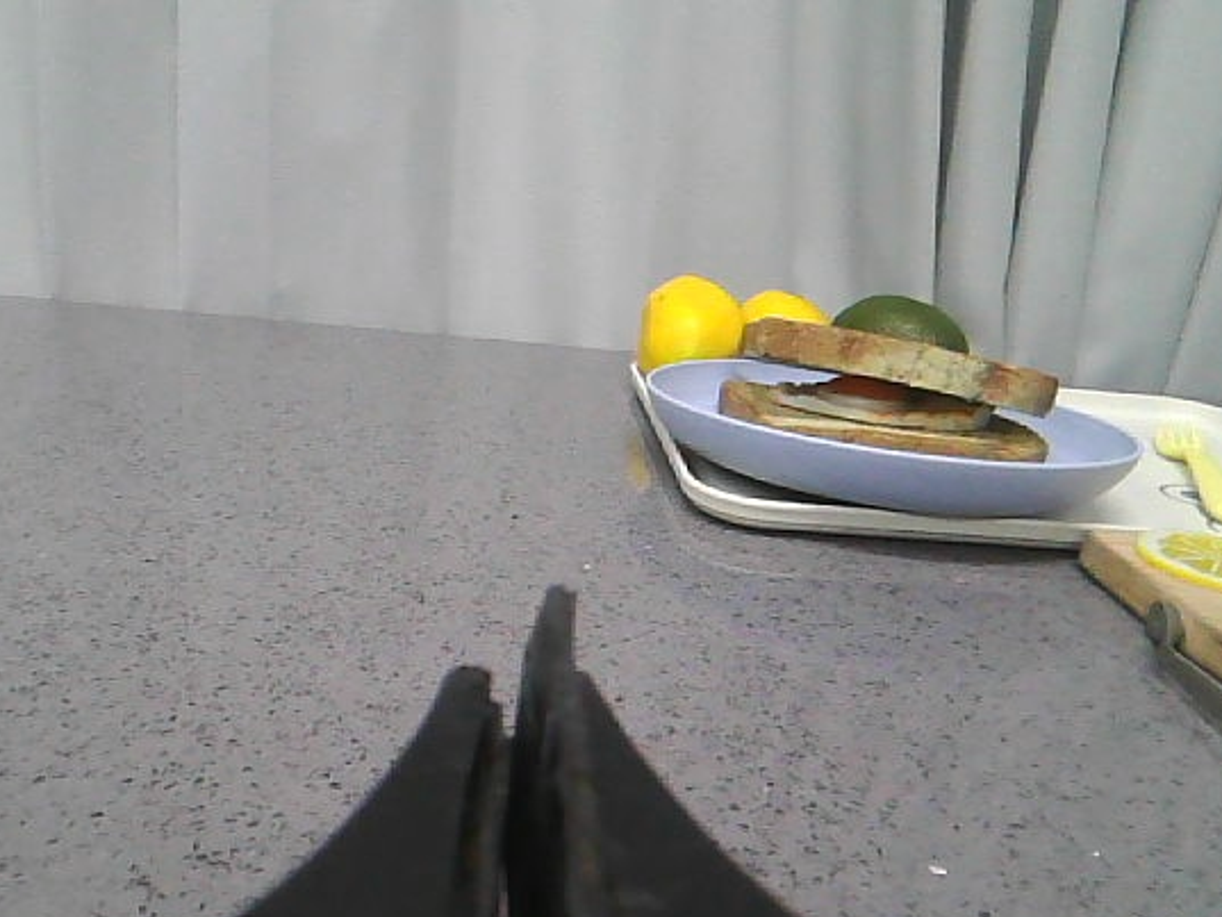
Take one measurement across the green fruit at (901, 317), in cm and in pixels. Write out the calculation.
Physical span ≈ 6.4 cm
Edge pixels: (850, 307), (961, 330)
Span in pixels = √((961 − 850)² + (330 − 307)²) = 113 px
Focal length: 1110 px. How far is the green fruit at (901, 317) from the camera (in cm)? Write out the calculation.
Depth = focal length × physical span ÷ span in pixels = 1110 × 6.4 ÷ 113 = 62.9 cm
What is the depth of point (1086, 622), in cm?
41.2
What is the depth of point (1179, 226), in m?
0.76
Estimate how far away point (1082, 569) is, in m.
0.46
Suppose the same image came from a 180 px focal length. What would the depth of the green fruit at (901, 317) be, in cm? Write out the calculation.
Depth = focal length × physical span ÷ span in pixels = 180 × 6.4 ÷ 113 = 10.2 cm
